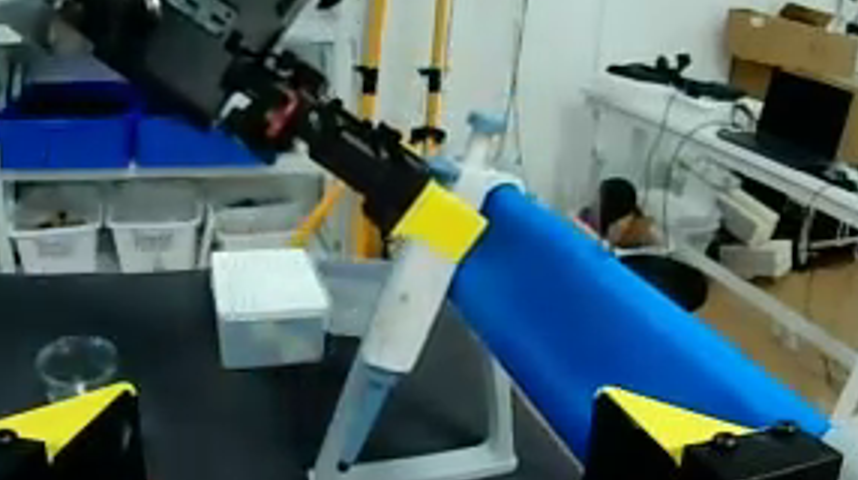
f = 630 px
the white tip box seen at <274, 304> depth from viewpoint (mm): 582
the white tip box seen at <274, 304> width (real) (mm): 104
